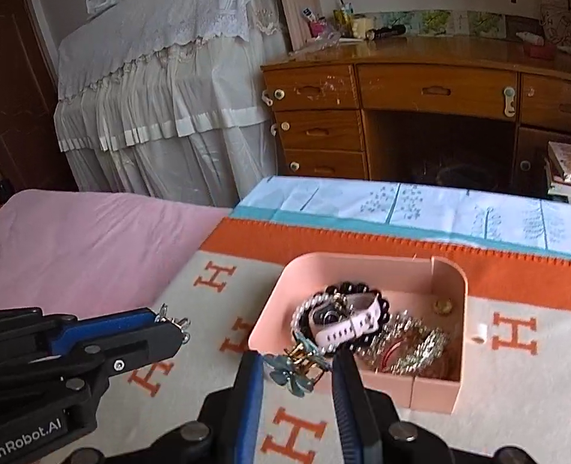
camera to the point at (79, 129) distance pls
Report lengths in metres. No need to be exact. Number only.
1.82
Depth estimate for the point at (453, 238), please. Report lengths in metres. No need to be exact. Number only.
0.41
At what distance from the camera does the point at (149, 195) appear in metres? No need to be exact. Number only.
1.73
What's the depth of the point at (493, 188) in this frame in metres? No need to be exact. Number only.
1.17
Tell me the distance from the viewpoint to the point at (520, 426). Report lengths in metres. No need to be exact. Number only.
0.21
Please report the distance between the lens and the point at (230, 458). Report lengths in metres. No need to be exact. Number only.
0.07
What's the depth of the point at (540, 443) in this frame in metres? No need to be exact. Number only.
0.20
